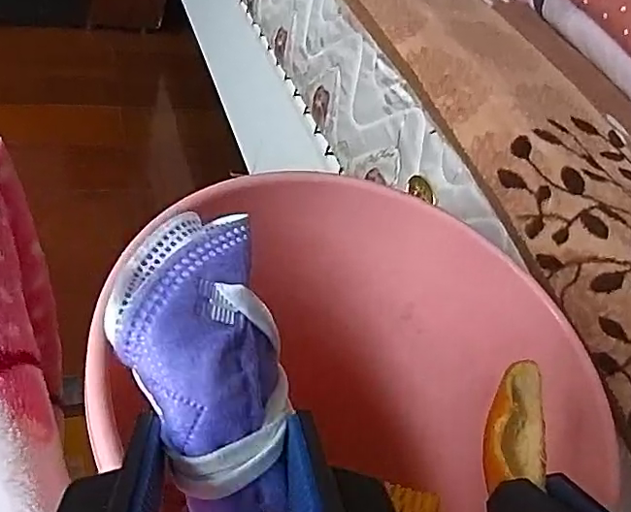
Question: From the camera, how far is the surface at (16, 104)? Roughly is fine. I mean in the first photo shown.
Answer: 113 cm, roughly.

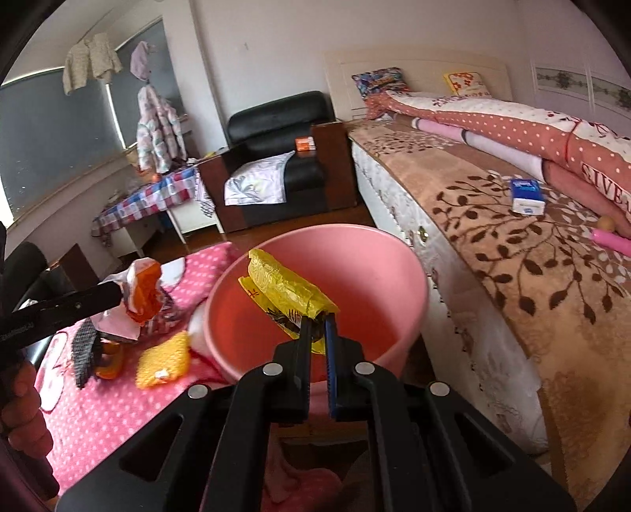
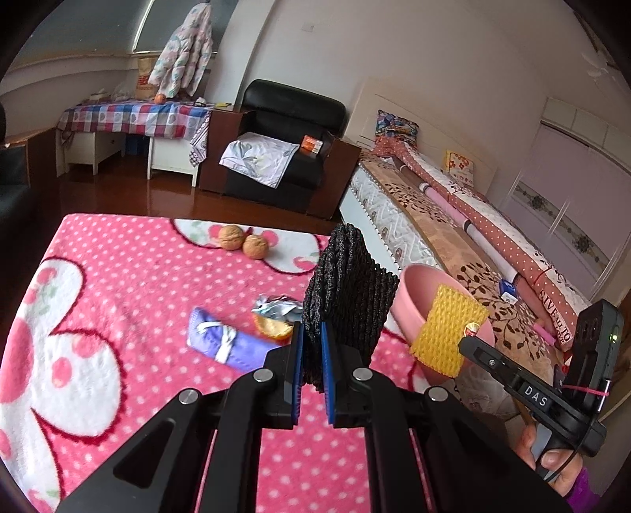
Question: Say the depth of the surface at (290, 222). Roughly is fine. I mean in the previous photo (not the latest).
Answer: It's roughly 156 cm from the lens.

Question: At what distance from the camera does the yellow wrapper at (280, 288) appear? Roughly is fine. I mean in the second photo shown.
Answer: I'd estimate 13 cm.

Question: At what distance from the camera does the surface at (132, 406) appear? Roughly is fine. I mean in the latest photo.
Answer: About 15 cm.

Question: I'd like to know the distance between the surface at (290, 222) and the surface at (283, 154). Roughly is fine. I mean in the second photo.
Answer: Close to 49 cm.

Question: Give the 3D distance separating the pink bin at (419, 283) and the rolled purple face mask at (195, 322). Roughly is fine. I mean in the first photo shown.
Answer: About 24 cm, straight-line.

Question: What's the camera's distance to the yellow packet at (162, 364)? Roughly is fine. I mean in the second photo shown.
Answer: Depth: 21 cm.

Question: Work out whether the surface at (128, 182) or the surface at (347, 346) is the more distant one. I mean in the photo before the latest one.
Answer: The surface at (128, 182) is the more distant one.

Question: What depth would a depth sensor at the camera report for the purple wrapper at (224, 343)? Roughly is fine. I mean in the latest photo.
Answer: Around 22 cm.

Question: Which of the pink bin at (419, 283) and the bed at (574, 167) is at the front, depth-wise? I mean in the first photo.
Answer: The pink bin is nearer the lens.

